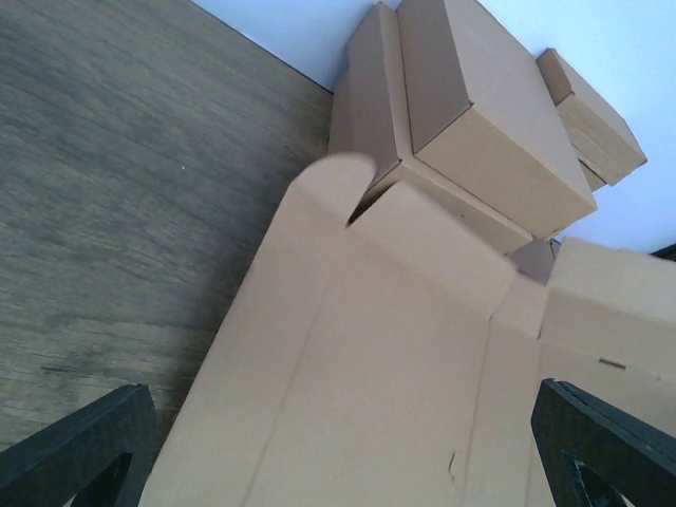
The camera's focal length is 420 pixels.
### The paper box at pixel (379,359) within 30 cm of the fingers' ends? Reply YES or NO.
YES

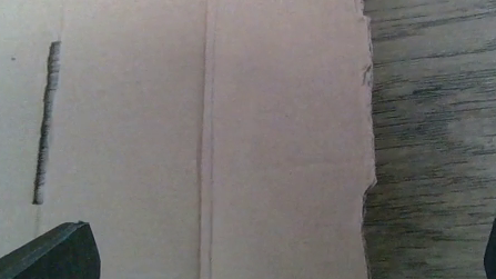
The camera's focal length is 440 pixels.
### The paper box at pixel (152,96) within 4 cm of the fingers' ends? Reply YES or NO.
NO

